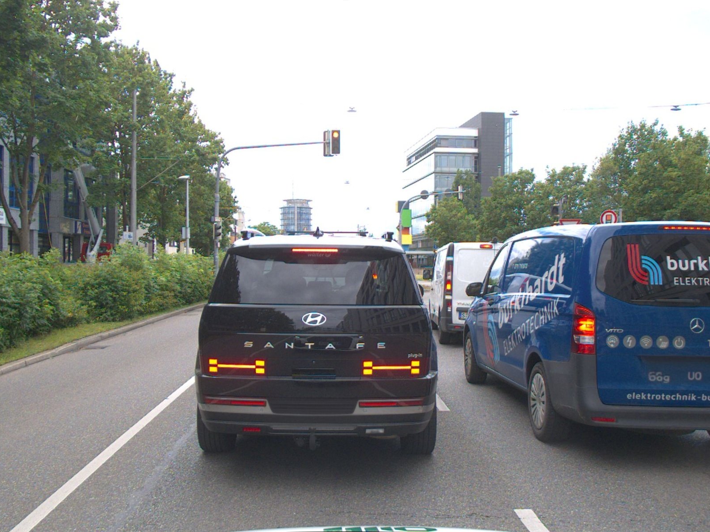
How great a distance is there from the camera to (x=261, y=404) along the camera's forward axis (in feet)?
16.0

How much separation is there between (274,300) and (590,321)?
249 centimetres

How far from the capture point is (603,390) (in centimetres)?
552

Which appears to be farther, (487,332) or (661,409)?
(487,332)

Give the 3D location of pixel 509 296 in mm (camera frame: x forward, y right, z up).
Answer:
(7621, 1631, -311)

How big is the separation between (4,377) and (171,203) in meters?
38.6

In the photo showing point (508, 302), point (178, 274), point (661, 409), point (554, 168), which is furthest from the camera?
point (554, 168)

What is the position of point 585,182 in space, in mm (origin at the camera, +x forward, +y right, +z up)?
(59944, 19148, 6627)

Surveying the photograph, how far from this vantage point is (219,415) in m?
5.03

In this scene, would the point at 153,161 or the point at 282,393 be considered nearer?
the point at 282,393

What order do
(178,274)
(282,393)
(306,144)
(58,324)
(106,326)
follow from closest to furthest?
(282,393)
(58,324)
(106,326)
(178,274)
(306,144)

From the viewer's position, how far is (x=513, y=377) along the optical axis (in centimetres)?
754

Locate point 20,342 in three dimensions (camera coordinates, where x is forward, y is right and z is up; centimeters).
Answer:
(1288, -606, -131)

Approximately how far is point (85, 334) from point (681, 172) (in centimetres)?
3940

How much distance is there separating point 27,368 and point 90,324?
16.6 feet

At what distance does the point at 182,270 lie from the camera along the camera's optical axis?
22863 millimetres

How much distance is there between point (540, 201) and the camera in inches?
2408

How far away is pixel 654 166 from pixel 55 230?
36946 millimetres

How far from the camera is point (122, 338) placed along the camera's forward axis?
50.8ft

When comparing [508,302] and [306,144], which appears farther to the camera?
[306,144]

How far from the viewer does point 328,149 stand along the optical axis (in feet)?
92.7

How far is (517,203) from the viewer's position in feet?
212

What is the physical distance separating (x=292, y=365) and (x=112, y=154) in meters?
41.6
